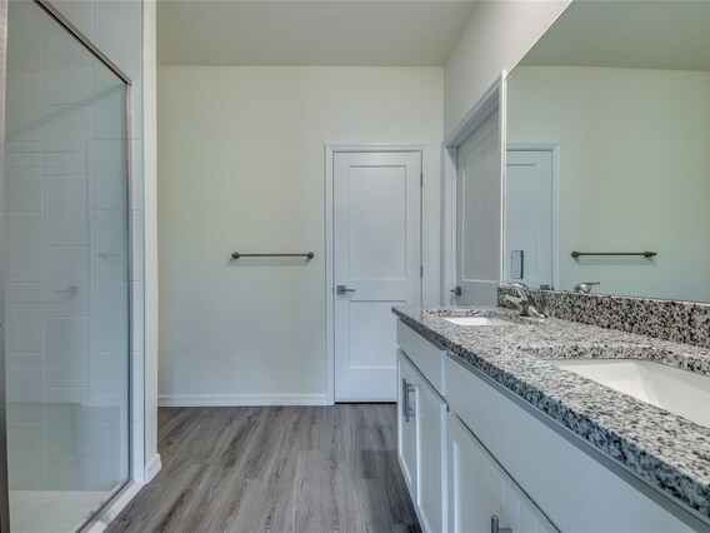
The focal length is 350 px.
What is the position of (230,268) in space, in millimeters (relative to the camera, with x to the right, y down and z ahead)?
(-927, 14, 2565)

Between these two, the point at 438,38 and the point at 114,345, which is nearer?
the point at 114,345

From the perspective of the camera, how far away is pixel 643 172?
1.02 m

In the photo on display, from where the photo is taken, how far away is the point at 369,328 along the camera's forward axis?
2.66 meters

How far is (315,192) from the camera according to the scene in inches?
102

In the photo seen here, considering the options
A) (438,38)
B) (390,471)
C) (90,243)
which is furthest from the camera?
(438,38)

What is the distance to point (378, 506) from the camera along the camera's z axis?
1.52 metres

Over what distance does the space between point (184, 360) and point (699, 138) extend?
2.85m

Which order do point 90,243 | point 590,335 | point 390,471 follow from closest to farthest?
point 590,335 < point 90,243 < point 390,471

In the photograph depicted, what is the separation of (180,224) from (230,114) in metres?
0.89

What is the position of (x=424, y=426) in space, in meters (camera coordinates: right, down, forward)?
(0.23, 0.54, 1.21)

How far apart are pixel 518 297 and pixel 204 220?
2121mm

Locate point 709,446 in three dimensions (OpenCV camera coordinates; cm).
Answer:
(37, 19, 38)

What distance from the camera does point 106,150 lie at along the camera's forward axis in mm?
1563

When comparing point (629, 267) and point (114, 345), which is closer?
point (629, 267)

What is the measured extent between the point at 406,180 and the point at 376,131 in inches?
16.6

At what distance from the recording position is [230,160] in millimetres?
2545

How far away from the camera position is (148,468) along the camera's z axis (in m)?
1.64

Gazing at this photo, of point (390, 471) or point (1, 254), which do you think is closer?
point (1, 254)

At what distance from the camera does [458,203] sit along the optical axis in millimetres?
2498

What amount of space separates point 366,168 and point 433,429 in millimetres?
1971

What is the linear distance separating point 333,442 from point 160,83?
108 inches

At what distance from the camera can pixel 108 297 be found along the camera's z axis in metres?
1.57
